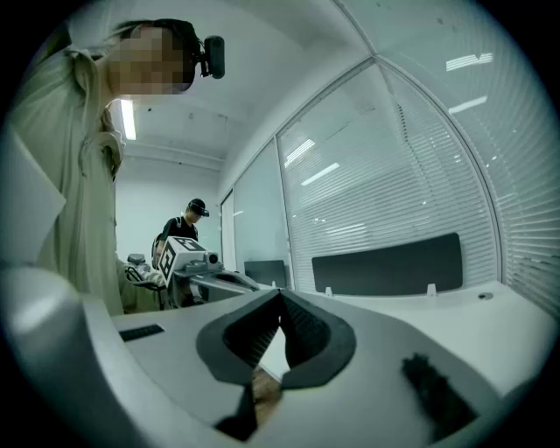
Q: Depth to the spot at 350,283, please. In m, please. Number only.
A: 0.65
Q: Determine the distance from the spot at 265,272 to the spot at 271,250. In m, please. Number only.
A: 0.23
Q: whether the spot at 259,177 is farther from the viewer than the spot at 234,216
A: no
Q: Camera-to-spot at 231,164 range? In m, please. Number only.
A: 2.25
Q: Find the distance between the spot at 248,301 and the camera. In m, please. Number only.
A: 0.08
